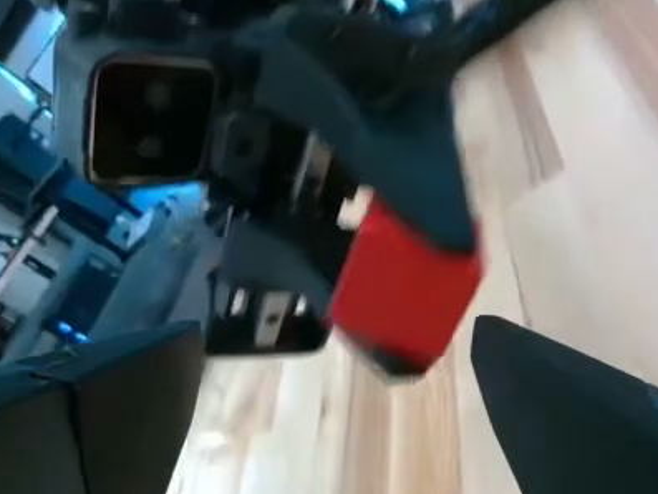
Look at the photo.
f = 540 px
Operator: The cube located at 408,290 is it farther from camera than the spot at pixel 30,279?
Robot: No
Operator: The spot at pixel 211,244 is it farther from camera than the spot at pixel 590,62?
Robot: Yes
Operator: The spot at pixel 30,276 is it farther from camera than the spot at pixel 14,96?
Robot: No
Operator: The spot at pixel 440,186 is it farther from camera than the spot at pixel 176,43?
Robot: No
